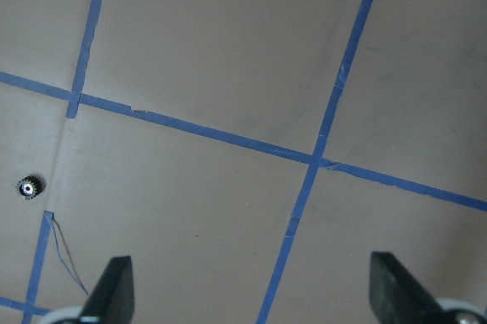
Prompt: Check whether the small black bearing gear at pixel (30, 185) sits less than 15cm away from the jaw tips. Return a boolean.
Response: false

